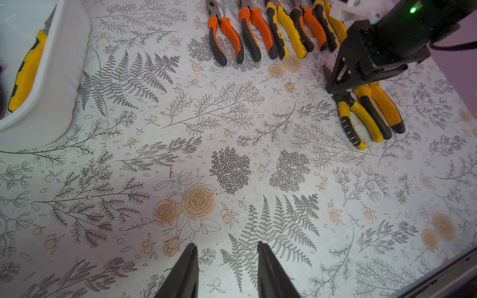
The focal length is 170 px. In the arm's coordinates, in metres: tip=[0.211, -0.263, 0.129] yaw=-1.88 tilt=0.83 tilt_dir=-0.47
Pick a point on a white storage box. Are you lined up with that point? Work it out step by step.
White storage box: pixel (48, 95)
Going straight down, the gripper lands at: (216, 232)
Error right in the picture ≈ -0.184 m
Error up in the picture ≈ 0.130 m
Picture right, in the arm's axes = (cos(yaw), sin(yaw)) = (cos(-1.88), sin(-1.88)) = (-0.304, -0.953)
Picture up, in the arm's axes = (-sin(yaw), cos(yaw)) = (0.953, -0.304)
Move = error right × picture right + error up × picture up = -0.184 × (-0.304, -0.953) + 0.130 × (0.953, -0.304) = (0.180, 0.136) m
New position = tip + move = (0.211, -0.263) + (0.180, 0.136) = (0.391, -0.127) m
Length of the move = √(0.180² + 0.136²) = 0.226 m
Lined up (within 0.02 m)? 0.226 ≥ 0.02, so no
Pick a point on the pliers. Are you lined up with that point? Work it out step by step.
Pliers: pixel (216, 20)
Going straight down, the gripper lands at: (216, 232)
Error right in the picture ≈ -0.013 m
Error up in the picture ≈ 0.302 m
Picture right, in the arm's axes = (cos(yaw), sin(yaw)) = (cos(-1.88), sin(-1.88)) = (-0.304, -0.953)
Picture up, in the arm's axes = (-sin(yaw), cos(yaw)) = (0.953, -0.304)
Move = error right × picture right + error up × picture up = -0.013 × (-0.304, -0.953) + 0.302 × (0.953, -0.304) = (0.292, -0.079) m
New position = tip + move = (0.211, -0.263) + (0.292, -0.079) = (0.503, -0.342) m
Length of the move = √(0.292² + (-0.079)²) = 0.302 m
Lined up (within 0.02 m)? 0.302 ≥ 0.02, so no
